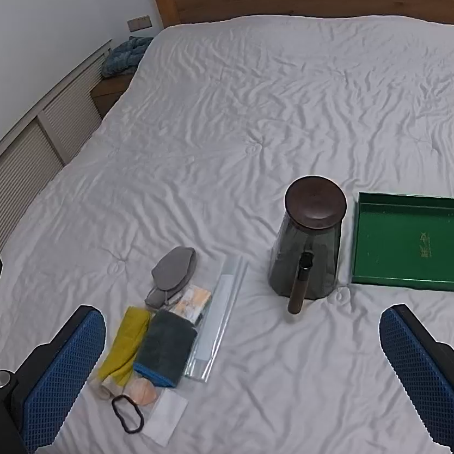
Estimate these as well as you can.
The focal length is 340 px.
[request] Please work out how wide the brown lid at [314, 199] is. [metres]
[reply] Edge to edge, the brown lid at [314, 199] spans 0.086 m.
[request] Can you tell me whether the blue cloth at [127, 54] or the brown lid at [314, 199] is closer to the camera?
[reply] Out of the blue cloth at [127, 54] and the brown lid at [314, 199], closest to the camera is the brown lid.
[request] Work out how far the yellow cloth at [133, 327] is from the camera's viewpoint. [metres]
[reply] The yellow cloth at [133, 327] appears at a camera distance of 0.578 m.
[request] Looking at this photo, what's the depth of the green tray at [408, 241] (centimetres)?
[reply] The green tray at [408, 241] lies at roughly 62.0 cm from the camera.
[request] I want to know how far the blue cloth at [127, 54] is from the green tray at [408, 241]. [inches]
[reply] The vector from the blue cloth at [127, 54] to the green tray at [408, 241] has a length of 74.6 in.
